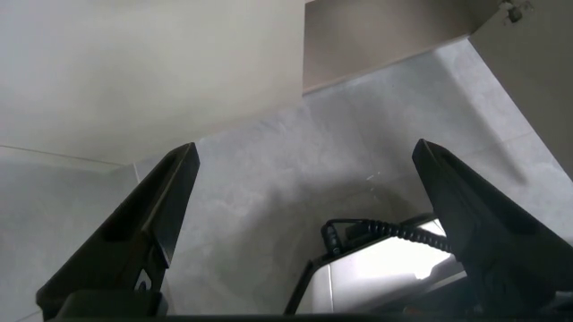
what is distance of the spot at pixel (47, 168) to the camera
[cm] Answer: 44.5 centimeters.
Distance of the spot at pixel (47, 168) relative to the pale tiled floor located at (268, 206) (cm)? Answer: 41.2 centimeters.
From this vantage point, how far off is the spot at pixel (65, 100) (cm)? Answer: 29.8 centimeters.
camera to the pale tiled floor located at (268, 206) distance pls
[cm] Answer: 68.2 centimeters.
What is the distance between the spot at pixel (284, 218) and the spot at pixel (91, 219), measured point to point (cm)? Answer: 37.9 centimeters.
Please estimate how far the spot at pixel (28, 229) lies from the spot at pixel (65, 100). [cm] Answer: 21.3 centimeters.
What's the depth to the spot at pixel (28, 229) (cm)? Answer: 38.7 centimeters.
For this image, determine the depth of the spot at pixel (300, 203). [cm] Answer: 68.1 centimeters.
